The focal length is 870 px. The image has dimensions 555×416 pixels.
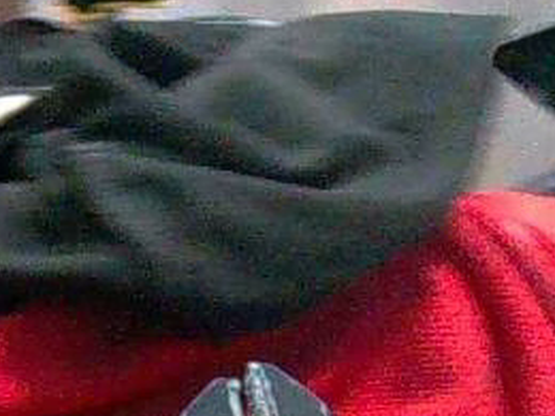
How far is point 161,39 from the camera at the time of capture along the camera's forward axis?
0.232 m

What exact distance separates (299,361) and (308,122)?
0.174 ft

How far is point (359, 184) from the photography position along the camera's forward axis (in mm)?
184

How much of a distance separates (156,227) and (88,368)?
0.156 ft

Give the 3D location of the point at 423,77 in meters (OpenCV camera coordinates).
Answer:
(0.031, -0.028, 0.202)

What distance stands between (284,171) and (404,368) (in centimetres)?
5.1

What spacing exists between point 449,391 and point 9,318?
104 millimetres

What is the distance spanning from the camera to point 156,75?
0.756 feet

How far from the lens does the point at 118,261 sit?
6.90 inches

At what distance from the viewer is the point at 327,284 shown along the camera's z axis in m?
0.177

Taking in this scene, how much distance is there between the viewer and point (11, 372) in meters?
0.204

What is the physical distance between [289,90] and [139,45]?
51mm

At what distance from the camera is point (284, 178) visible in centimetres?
18.5

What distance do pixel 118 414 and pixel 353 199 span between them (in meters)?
0.079

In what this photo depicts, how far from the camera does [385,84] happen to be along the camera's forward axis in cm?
20.3

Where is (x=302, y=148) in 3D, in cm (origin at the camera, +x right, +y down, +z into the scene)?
(0.4, -1.2, 18.8)

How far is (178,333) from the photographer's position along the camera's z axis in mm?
187

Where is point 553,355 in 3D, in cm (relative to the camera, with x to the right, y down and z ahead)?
(5.9, 3.2, 19.6)
